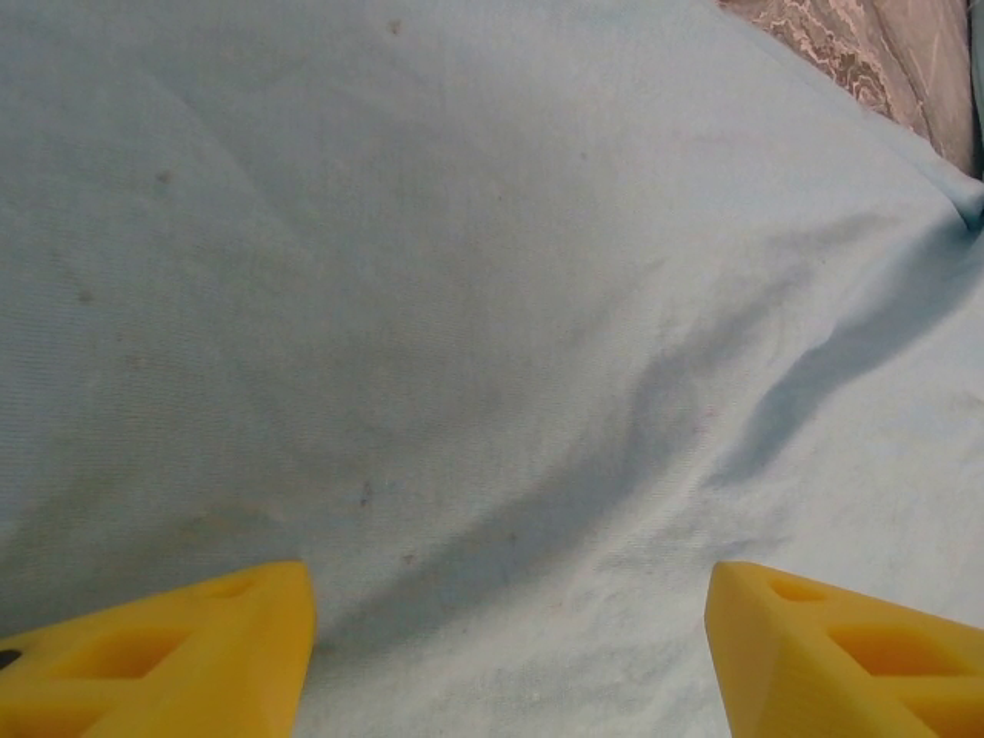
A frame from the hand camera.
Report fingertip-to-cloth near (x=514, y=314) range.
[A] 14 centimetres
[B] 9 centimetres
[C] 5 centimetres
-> [C]
